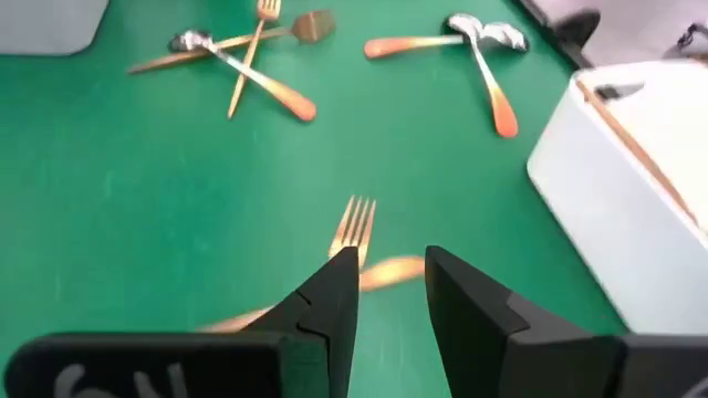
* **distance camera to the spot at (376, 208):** 10.5 in
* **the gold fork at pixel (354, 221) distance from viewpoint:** 10.1 in
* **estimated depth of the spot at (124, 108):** 11.3 in
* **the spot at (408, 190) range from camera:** 11.0 in
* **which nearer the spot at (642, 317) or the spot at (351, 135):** the spot at (642, 317)
